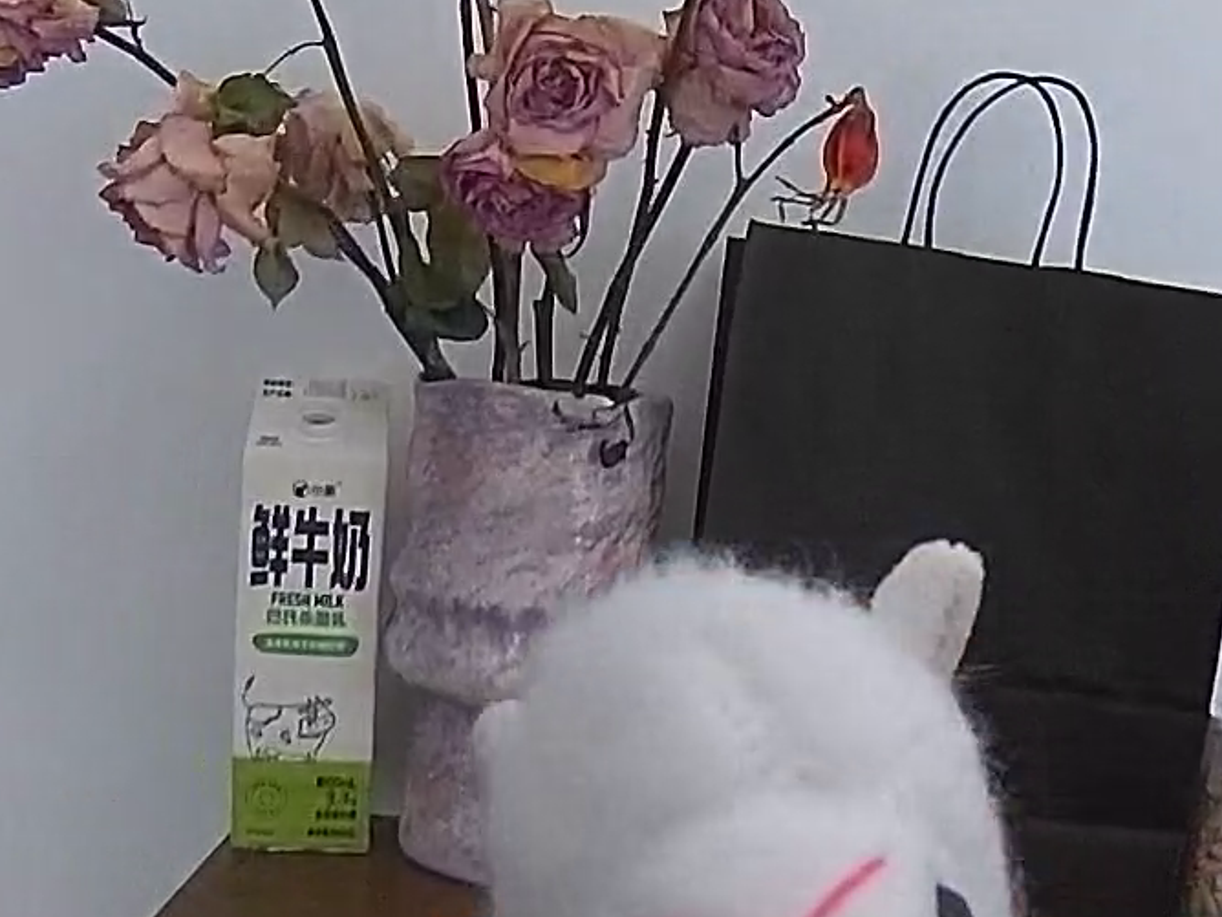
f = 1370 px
The milk carton at column 308, row 626 and the black paper bag at column 1060, row 420 are 37.3cm apart.
Judging from the image, the milk carton is about 23.2cm long.
